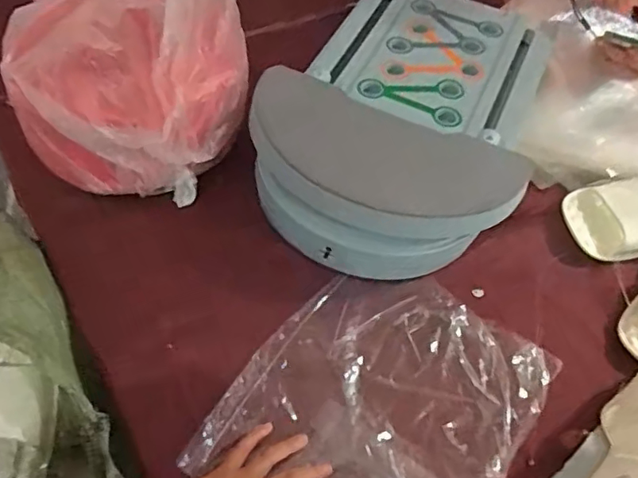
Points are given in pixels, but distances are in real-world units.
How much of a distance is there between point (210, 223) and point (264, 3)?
1.838ft

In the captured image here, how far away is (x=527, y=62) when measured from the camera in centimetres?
80.7

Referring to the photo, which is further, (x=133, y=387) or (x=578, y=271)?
(x=578, y=271)

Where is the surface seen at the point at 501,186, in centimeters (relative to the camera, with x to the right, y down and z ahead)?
(19.2, -5.5, 59.5)

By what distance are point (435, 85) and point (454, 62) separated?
0.060 metres

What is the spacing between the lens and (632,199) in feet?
2.315

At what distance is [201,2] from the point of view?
598 millimetres

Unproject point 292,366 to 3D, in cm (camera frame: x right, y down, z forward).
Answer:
(-2.7, 13.2, 58.0)

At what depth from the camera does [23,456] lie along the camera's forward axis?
54.3 centimetres

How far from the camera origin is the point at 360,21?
819mm

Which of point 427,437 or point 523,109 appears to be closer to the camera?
point 427,437

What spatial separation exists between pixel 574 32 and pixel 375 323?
0.609m

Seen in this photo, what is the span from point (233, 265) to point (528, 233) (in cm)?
36.5

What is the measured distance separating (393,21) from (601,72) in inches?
13.54

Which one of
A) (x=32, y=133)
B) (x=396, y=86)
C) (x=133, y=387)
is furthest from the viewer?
(x=396, y=86)

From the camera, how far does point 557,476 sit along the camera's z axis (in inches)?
21.41

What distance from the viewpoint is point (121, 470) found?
52.6cm

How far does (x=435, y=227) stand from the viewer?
23.33 inches

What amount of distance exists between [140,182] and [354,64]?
330 mm

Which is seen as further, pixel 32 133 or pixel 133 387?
pixel 32 133

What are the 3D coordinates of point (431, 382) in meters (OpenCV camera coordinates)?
(0.116, 0.149, 0.586)

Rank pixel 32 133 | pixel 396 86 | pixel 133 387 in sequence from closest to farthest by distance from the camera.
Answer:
pixel 133 387 < pixel 32 133 < pixel 396 86

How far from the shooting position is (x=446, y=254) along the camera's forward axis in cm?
62.5
